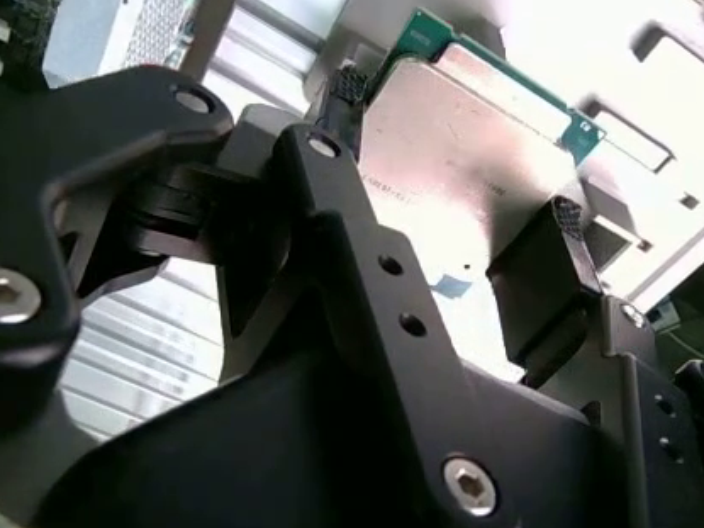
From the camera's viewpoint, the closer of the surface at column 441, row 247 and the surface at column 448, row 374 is the surface at column 448, row 374.
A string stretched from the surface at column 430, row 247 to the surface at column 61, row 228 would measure 4 inches.
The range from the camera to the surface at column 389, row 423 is 3 inches.
